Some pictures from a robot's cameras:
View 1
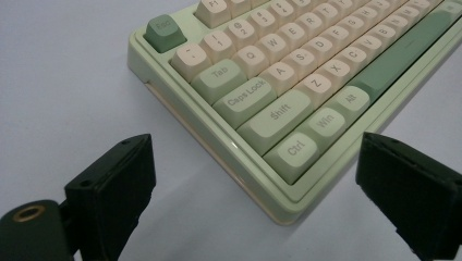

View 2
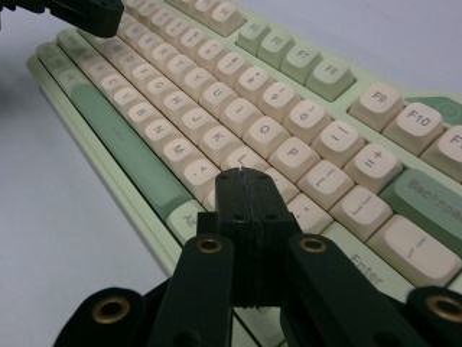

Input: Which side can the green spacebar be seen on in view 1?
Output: Right
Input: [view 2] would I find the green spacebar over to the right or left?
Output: Left
